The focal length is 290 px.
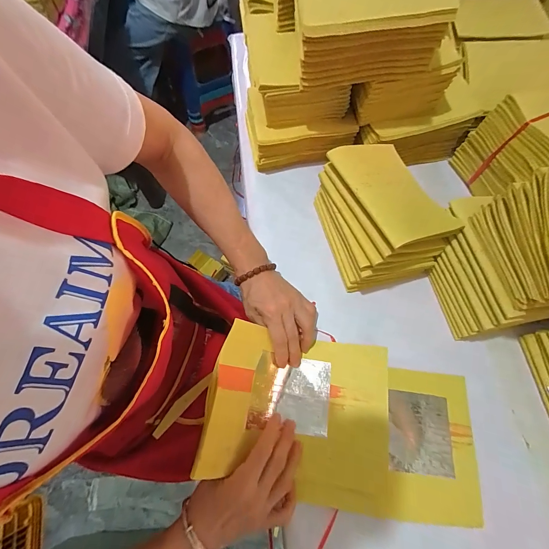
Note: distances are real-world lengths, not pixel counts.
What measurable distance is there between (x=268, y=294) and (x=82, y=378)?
21.2 centimetres

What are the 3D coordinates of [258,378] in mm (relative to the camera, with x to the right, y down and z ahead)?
(-19, 123, 342)

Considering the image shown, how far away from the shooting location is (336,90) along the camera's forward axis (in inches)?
15.75

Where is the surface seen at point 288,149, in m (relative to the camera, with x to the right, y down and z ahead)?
(0.023, -0.200, 0.466)

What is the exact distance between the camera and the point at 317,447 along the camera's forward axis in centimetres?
34.7

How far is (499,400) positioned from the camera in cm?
37.6

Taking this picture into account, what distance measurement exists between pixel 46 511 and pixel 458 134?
5.547 ft

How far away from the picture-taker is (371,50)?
1.100 ft

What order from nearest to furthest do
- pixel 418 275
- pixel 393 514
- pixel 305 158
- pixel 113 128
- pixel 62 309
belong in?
1. pixel 62 309
2. pixel 113 128
3. pixel 393 514
4. pixel 418 275
5. pixel 305 158

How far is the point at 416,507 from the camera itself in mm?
317

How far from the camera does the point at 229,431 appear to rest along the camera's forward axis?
30.1cm

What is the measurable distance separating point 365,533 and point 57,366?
372mm

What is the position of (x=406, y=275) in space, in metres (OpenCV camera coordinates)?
(0.186, 0.001, 0.409)

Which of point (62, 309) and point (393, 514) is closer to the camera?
point (62, 309)

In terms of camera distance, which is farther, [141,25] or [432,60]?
[141,25]

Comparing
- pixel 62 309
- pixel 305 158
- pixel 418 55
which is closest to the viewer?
pixel 62 309

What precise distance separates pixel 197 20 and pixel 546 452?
1.659 meters

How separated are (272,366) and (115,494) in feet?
3.991

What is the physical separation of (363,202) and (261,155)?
0.208 m

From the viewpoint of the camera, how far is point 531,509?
32.8cm

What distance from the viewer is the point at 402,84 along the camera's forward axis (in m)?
0.390

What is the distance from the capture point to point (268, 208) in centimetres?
51.1

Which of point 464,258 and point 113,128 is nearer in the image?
point 113,128
